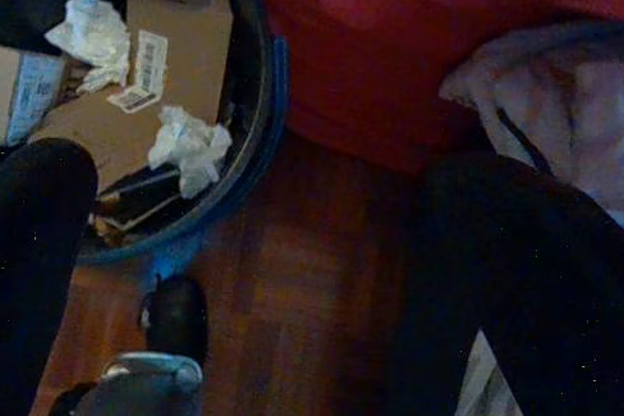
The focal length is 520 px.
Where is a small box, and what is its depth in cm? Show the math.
Position in the image: (13, 86)
Edges: (2, 144), (21, 50)
Size in the image = √((21 − 2)² + (144 − 50)²) = 96 px
Real size ≈ 8.5 cm
Distance = focal length × real size / size in the image = 520 × 8.5 / 96 = 46.0 cm
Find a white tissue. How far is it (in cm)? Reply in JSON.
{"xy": [189, 144], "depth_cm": 42.5}
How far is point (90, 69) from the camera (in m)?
0.534
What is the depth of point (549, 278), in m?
0.069
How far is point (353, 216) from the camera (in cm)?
63.8
